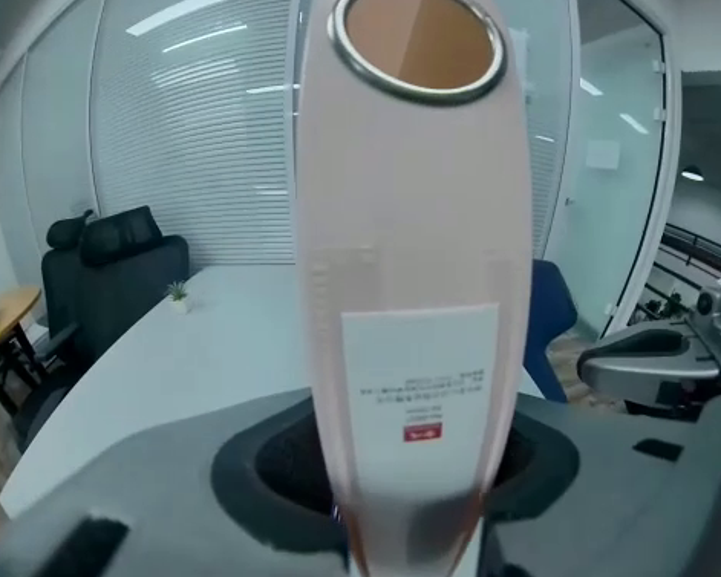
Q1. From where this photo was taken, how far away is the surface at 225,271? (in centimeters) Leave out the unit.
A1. 85.2

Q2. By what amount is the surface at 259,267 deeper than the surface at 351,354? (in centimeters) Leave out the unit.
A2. 82.4

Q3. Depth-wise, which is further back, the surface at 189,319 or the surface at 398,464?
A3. surface at 189,319

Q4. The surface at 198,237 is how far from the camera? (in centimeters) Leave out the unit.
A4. 85.4

